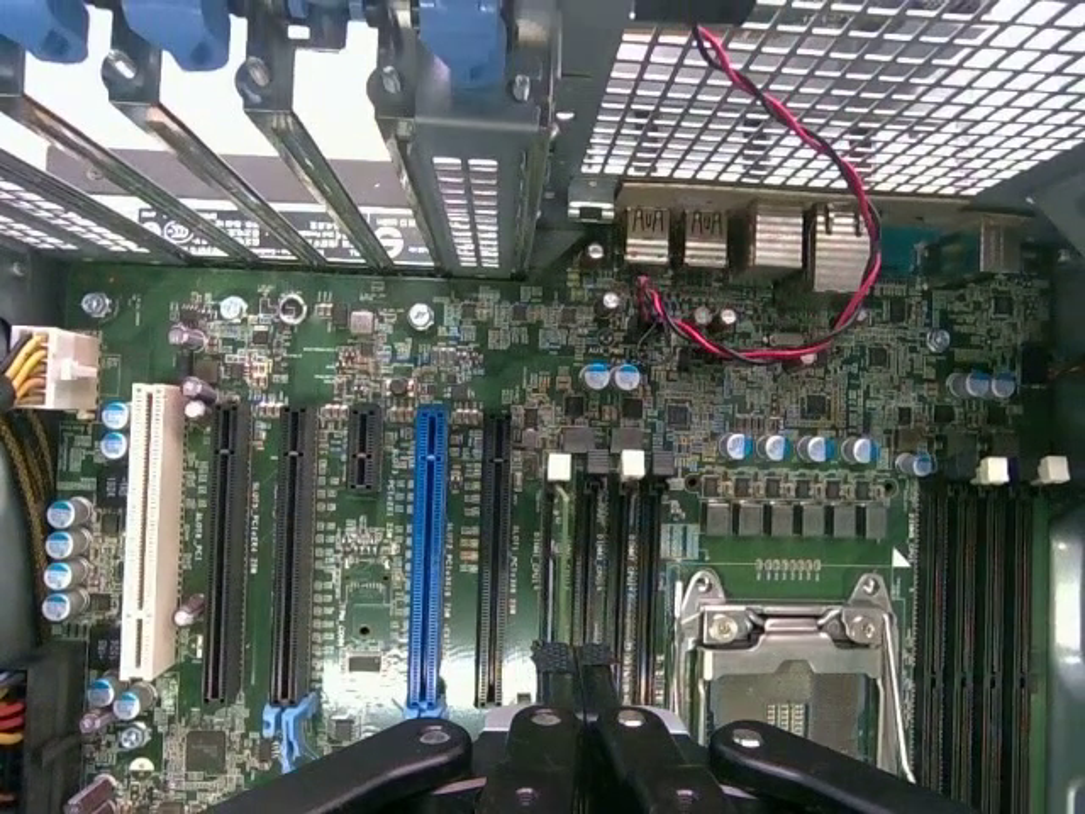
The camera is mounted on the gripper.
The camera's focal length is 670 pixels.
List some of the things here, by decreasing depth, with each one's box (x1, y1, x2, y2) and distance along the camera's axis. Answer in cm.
1. black memory slot: [914, 482, 949, 790]; 21.9 cm
2. black memory slot: [1000, 493, 1034, 812]; 21.9 cm
3. black expansion slot: [914, 482, 1034, 812]; 21.9 cm
4. black memory slot: [971, 490, 1007, 811]; 21.8 cm
5. black memory slot: [948, 487, 978, 800]; 21.8 cm
6. black memory slot: [631, 478, 665, 705]; 21.3 cm
7. black memory slot: [604, 477, 639, 695]; 21.3 cm
8. black memory slot: [539, 483, 558, 643]; 21.3 cm
9. black memory slot: [571, 475, 605, 646]; 21.2 cm
10. black memory slot: [476, 412, 512, 707]; 21.0 cm
11. black expansion slot: [270, 407, 319, 705]; 20.6 cm
12. black expansion slot: [346, 404, 383, 493]; 20.4 cm
13. black expansion slot: [202, 402, 251, 704]; 20.2 cm
14. blue expansion slot: [405, 405, 448, 717]; 20.1 cm
15. green motherboard: [58, 261, 1048, 814]; 19.5 cm
16. white expansion slot: [119, 383, 185, 680]; 19.4 cm
17. white power connector: [10, 326, 100, 410]; 19.0 cm

